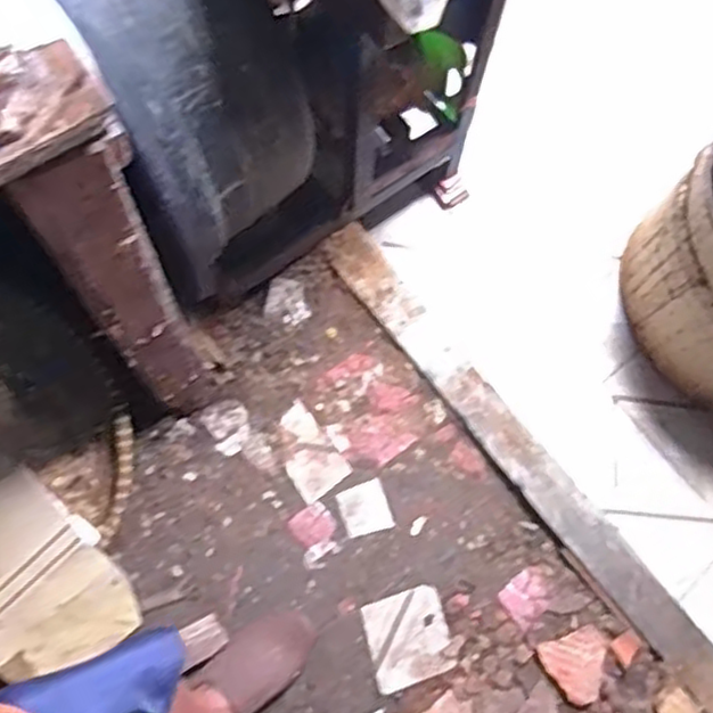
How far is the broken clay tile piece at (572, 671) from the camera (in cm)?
127.8
